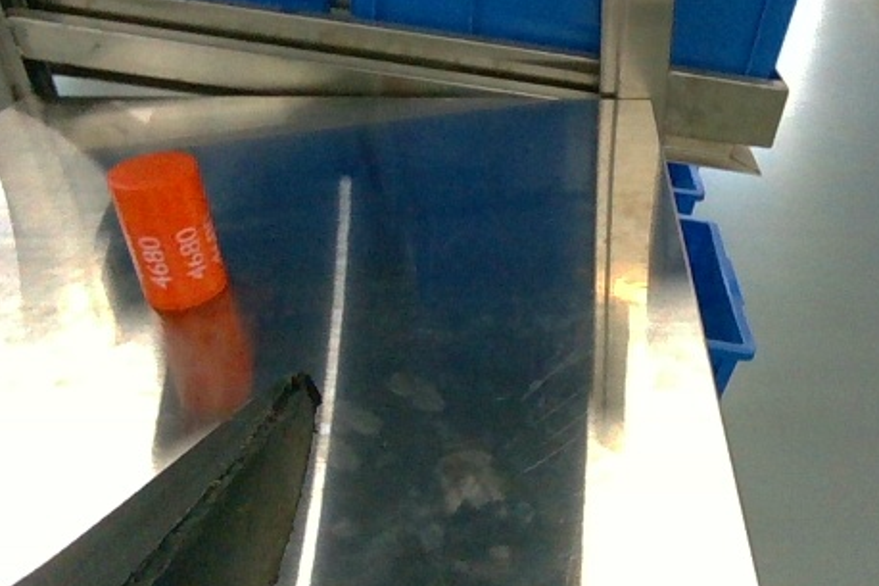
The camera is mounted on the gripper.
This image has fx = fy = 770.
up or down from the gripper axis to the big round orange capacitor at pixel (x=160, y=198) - Down
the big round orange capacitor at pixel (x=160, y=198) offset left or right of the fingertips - Left by 0.227 m
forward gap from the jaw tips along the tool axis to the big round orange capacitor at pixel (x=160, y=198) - 0.292 m
